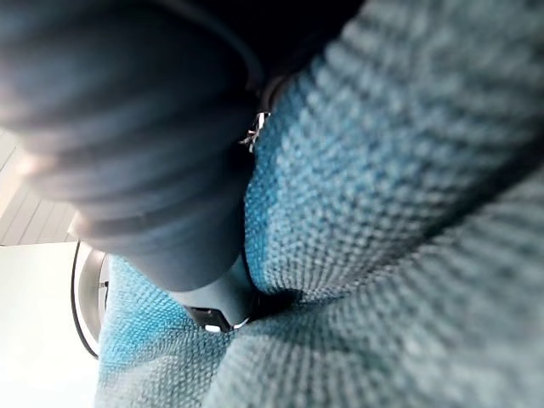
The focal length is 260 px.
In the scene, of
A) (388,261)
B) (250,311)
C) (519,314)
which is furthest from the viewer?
(250,311)

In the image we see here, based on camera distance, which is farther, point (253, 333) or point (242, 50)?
point (253, 333)

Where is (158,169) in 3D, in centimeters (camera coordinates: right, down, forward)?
(-2.1, -0.9, 5.0)

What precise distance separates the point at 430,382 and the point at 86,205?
7.4 centimetres

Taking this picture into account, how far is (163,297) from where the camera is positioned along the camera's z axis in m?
0.085

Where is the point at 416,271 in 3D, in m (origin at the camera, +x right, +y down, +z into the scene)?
(0.031, 0.012, 0.053)

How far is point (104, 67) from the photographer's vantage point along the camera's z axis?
0.040 m

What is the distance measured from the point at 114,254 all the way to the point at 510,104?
0.084 metres

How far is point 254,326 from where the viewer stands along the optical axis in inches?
3.07

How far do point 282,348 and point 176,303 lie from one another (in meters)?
0.038

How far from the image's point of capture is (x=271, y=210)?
0.211ft

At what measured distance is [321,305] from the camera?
7.3 centimetres

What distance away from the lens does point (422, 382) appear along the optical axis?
1.77 inches

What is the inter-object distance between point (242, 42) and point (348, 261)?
53mm

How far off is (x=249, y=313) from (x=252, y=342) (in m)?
0.015

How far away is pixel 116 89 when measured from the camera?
0.042 m

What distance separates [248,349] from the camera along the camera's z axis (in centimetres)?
6.8

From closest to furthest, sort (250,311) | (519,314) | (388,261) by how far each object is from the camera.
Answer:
1. (519,314)
2. (388,261)
3. (250,311)

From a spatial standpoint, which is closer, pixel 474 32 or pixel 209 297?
pixel 474 32

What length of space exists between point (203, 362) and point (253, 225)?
4.3cm

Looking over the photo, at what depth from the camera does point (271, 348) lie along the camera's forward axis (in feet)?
0.211

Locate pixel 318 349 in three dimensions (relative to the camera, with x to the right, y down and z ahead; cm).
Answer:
(1.2, 3.2, 6.0)

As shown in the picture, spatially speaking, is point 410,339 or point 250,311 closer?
point 410,339
